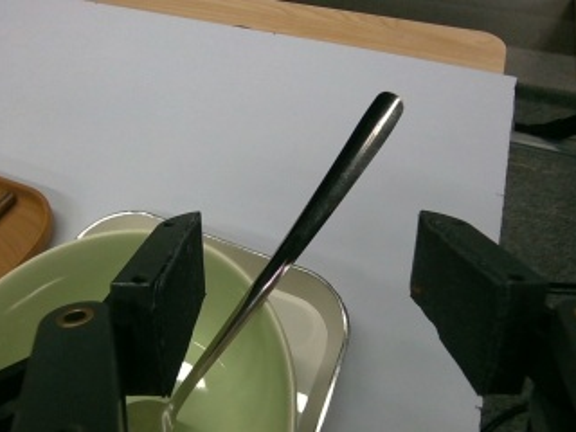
1. i need the depth for the spot at (499,330)
Roughly is fine. Reply in plain English.
The image puts the spot at (499,330) at a depth of 70 mm.
2. what's the real distance the spoon at pixel (328,197) to the bowl at pixel (13,305)
Roughly is fine. Reply in plain English.
The Euclidean distance from the spoon at pixel (328,197) to the bowl at pixel (13,305) measures 119 mm.
3. How far does the camera sit from the spoon at pixel (328,197)? Roughly is fine. Reply in plain English.
The camera depth at the spoon at pixel (328,197) is 114 mm.
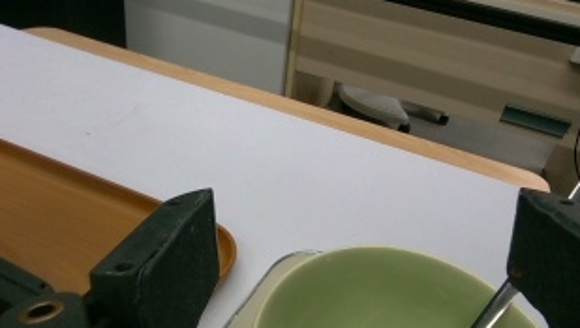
4. i need the depth for the spot at (246,111)
Roughly is fine. Reply in plain English.
The image puts the spot at (246,111) at a depth of 474 mm.
5. what's the real distance the bowl at pixel (346,319) to the spot at (541,128)
Roughly is fine. Reply in plain English.
The Euclidean distance from the bowl at pixel (346,319) to the spot at (541,128) measures 1333 mm.
6. How far does the camera sit from the bowl at pixel (346,319)? Roughly is fine. Reply in plain English.
The camera depth at the bowl at pixel (346,319) is 194 mm.
